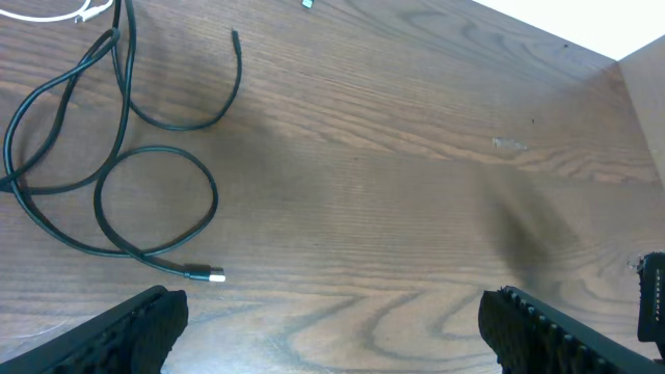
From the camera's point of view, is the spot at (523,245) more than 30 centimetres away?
yes
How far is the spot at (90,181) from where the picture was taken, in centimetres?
29.3 centimetres
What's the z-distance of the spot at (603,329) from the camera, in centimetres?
53.0 centimetres
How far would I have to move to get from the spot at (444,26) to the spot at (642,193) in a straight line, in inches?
22.3 inches
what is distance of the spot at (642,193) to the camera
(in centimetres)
71.5 centimetres
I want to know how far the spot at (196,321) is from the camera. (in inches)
11.7 inches
